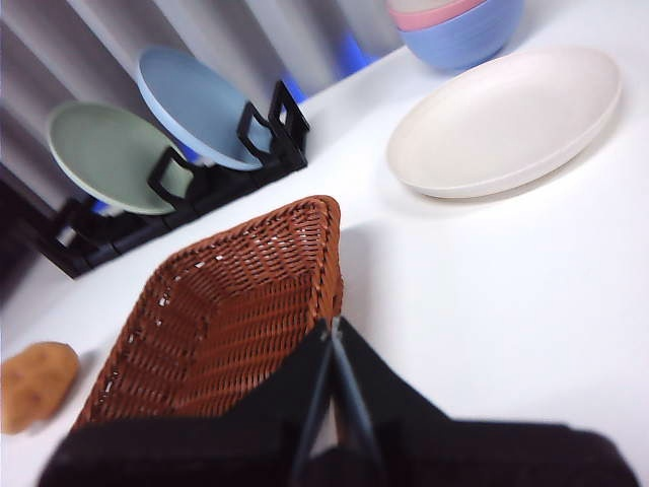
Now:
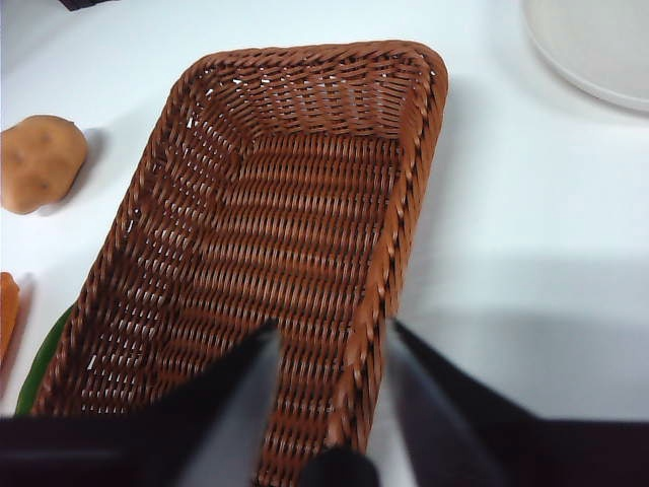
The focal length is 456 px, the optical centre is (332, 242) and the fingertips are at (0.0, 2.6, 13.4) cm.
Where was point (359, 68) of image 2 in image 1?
[282, 223]
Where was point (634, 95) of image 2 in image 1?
[470, 185]
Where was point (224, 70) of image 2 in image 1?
[187, 258]
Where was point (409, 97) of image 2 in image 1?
[320, 230]
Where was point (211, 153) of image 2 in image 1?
[181, 323]
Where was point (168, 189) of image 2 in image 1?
[143, 353]
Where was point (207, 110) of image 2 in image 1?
[176, 291]
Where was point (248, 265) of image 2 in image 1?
[216, 398]
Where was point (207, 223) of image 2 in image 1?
[179, 378]
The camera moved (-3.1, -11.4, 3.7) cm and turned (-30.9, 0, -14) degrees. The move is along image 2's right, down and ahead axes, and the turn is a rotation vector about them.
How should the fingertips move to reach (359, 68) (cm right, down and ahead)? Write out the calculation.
Same point in image 1: (282, 223)
Lens distortion: small
Without the rotation = (282, 223) rotated by (30.9, 0, 14) degrees = (314, -70)
Parallax in y = -70 − 68 = -138 px
Pixels from centre = -70 − 242 = -312 px
Depth = (focal length × move down − pixels from centre × move ahead) ÷ parallax = (456 × (-11.4) − (-312) × 3.7) ÷ (-138) = (-5198.4 − (-1154.4)) ÷ (-138) = -4044 ÷ (-138) = 29.3 cm
Right of the camera = (x − centre x) × depth ÷ focal length = (359 − 332) × 29.3 ÷ 456 = 1.7 cm
Down from the camera = (y − centre y) × depth ÷ focal length = (68 − 242) × 29.3 ÷ 456 = -11.2 cm
Offset = (right, down, depth) − fingertips = (1.7, -11.2, 29.3) − (0.0, 2.6, 13.4) = (1.7, -13.8, 15.9) cm
Between the fingers? no
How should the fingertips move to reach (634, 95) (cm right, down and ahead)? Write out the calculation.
Same point in image 1: (470, 185)
Lens distortion: small
Without the rotation = (470, 185) rotated by (30.9, 0, 14) degrees = (548, -62)
Parallax in y = -62 − 95 = -157 px
Pixels from centre = -62 − 242 = -304 px
Depth = (focal length × move down − pixels from centre × move ahead) ÷ parallax = (456 × (-11.4) − (-304) × 3.7) ÷ (-157) = (-5198.4 − (-1124.8)) ÷ (-157) = -4073.6 ÷ (-157) = 25.9 cm
Right of the camera = (x − centre x) × depth ÷ focal length = (634 − 332) × 25.9 ÷ 456 = 17.2 cm
Down from the camera = (y − centre y) × depth ÷ focal length = (95 − 242) × 25.9 ÷ 456 = -8.3 cm
Offset = (right, down, depth) − fingertips = (17.2, -8.3, 25.9) − (0.0, 2.6, 13.4) = (17.2, -10.9, 12.5) cm
Between the fingers? no
